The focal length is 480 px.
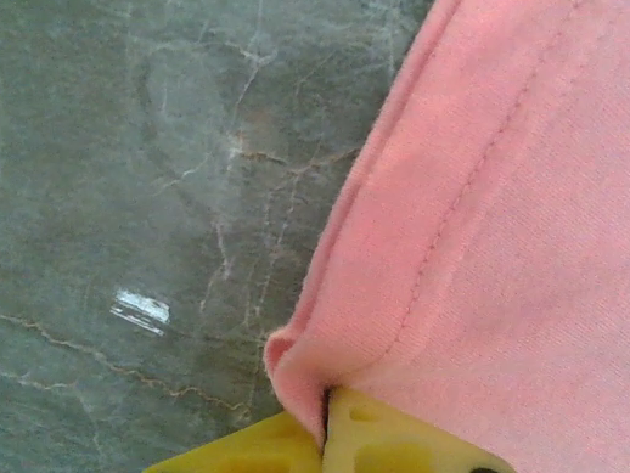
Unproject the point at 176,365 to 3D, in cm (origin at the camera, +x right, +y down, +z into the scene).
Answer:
(-2.7, 2.5, 9.2)

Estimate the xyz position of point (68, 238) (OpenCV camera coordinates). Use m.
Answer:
(-0.044, 0.000, 0.086)

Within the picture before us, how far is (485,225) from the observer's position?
0.086 meters

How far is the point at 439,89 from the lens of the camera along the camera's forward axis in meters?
0.082

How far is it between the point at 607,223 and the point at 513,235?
18mm

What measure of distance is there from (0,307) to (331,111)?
0.071 m

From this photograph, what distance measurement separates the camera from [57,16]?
3.02 inches

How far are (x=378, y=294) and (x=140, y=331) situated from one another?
45 mm

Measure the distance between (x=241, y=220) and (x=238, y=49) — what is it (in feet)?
0.094

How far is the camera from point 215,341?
91mm

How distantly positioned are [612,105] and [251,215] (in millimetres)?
66

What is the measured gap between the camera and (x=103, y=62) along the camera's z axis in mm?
78

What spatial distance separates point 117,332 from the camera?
0.090m

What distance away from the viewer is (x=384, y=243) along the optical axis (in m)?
0.084

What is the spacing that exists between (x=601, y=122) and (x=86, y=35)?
8.9 cm

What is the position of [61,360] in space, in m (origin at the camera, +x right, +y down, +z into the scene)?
(-0.049, 0.024, 0.091)

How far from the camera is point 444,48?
0.262 ft

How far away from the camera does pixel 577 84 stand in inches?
3.25
